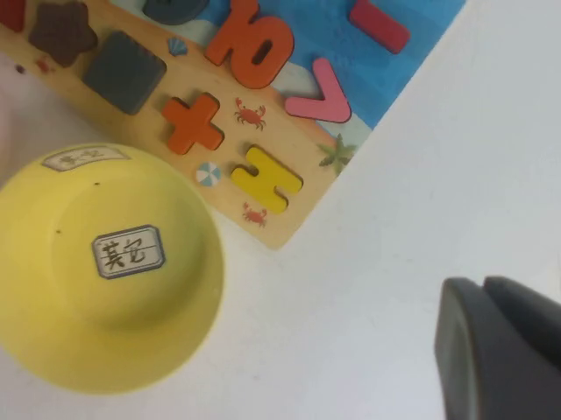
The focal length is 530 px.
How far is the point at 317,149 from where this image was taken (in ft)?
0.966

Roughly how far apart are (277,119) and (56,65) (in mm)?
129

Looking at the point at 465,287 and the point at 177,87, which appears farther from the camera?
the point at 177,87

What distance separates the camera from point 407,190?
0.297 m

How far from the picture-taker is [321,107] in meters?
0.291

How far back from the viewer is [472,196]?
29.5 centimetres

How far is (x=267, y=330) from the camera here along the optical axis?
306mm

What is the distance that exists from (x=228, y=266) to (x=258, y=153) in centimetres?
6.8

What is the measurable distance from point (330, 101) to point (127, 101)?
4.45 inches

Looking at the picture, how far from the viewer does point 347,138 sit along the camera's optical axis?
0.966ft

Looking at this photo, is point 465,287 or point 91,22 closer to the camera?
point 465,287

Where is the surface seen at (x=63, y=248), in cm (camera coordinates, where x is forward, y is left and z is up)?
(29.8, 11.7, -1.8)

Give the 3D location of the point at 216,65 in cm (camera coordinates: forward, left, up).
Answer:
(29.3, 3.1, 8.4)

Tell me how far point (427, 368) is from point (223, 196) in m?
0.151

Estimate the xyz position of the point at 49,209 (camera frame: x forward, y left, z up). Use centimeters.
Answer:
(28.9, 12.1, 0.3)

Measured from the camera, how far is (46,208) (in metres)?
0.287

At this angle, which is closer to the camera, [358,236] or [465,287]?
[465,287]

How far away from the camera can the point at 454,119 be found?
294mm

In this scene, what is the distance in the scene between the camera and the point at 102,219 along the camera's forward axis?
301 mm

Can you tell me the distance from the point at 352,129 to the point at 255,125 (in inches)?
2.13

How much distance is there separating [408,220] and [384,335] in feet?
0.219
